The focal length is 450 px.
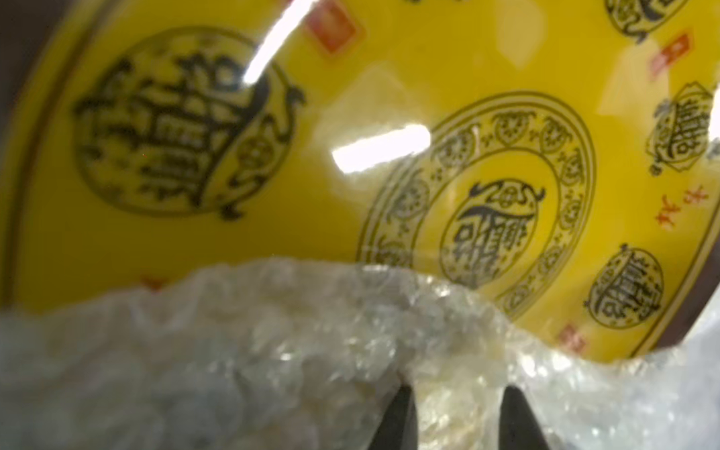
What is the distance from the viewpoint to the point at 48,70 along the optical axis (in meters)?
0.06

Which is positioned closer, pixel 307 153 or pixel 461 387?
pixel 307 153

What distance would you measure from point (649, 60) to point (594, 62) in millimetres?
17

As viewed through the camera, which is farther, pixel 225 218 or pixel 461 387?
pixel 461 387

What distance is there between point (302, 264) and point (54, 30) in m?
0.04

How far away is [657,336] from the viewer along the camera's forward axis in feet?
0.46

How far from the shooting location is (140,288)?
73 mm

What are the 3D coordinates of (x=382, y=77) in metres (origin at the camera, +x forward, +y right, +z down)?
(0.067, 0.004, -0.021)

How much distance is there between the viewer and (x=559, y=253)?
0.10m

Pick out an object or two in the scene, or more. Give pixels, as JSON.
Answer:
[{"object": "bubble wrap", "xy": [177, 422]}]

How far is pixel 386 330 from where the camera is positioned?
92 mm

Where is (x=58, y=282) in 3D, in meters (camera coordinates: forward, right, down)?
(0.069, -0.037, 0.006)

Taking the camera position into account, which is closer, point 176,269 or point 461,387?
point 176,269

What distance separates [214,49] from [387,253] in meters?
0.04

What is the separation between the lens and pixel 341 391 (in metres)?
0.09

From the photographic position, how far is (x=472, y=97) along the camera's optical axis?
7.3 centimetres

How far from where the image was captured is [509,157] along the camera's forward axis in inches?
3.23

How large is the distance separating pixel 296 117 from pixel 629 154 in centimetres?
7.6
